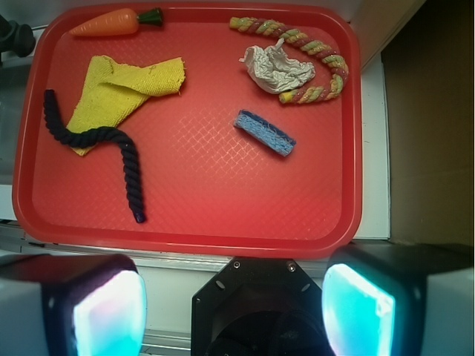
Query: will need to grip the sponge, how wide is it
a) 7 mm
b) 12 mm
c) 23 mm
Result: c
Query: how long the sponge is?
a) 36 mm
b) 72 mm
Result: b
